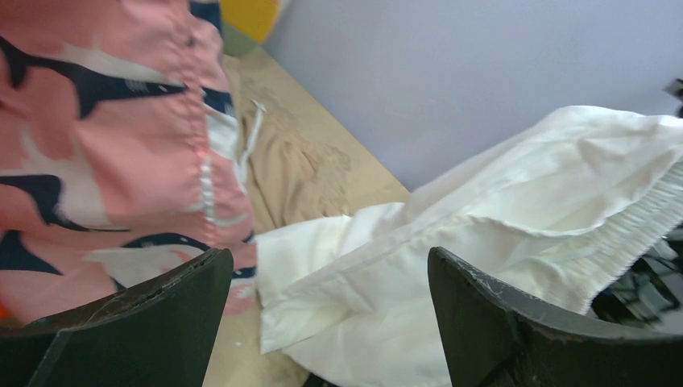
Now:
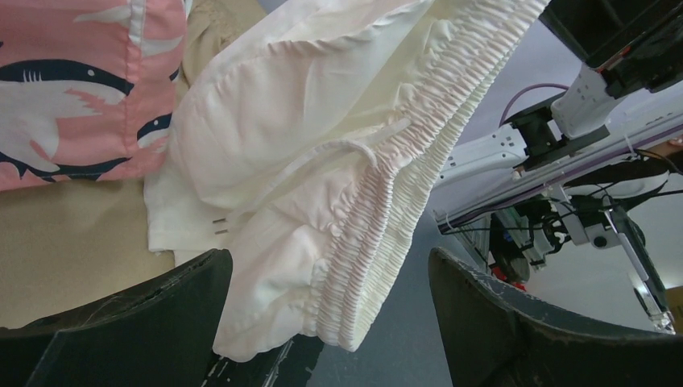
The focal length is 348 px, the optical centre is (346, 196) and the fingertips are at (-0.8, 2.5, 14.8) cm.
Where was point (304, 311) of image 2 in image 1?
out of view
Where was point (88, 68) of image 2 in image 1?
[181, 236]
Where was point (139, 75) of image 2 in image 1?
[215, 240]
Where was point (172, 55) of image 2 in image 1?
[241, 226]
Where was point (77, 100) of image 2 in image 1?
[175, 256]
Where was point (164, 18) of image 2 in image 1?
[229, 205]
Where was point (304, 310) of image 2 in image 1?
out of view
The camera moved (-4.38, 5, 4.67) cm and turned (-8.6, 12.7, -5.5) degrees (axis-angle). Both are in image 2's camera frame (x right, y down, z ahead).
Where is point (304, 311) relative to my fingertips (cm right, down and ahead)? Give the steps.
Match in image 1: out of view, so can't triangulate
Estimated depth ~ 22.8 cm
Right of the camera = (x - centre x) * depth / focal length = (304 - 346) * 22.8 / 348 = -2.8 cm
Down from the camera = (y - centre y) * depth / focal length = (311 - 196) * 22.8 / 348 = 7.5 cm
Offset = (right, down, depth) - fingertips = (-2.8, 7.5, 22.8) - (-0.8, 2.5, 14.8) = (-2.0, 5.0, 8.0) cm
Would the fingertips close on that exact spot? no
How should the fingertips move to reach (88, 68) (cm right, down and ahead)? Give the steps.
Match in image 1: (181, 236)
Lens distortion: small
Without the rotation = (181, 236) rotated by (8.6, -12.7, 5.5) degrees = (73, 163)
Disparity in y = 163 - 68 = 95 px
Pixels from centre = 163 - 196 = -33 px
Depth = (focal length * move down - pixels from centre * move ahead) / disparity = (348 * 5 - (-33) * 4.67) / 95 = (1740 - (-154.11)) / 95 = 1894.11 / 95 = 19.9 cm
Right of the camera ~ -15.0 cm
Down from the camera ~ -7.5 cm
Offset = (right, down, depth) - fingertips = (-15.0, -7.5, 19.9) - (-0.8, 2.5, 14.8) = (-14.2, -10.0, 5.1) cm
Would the fingertips close on that exact spot? no
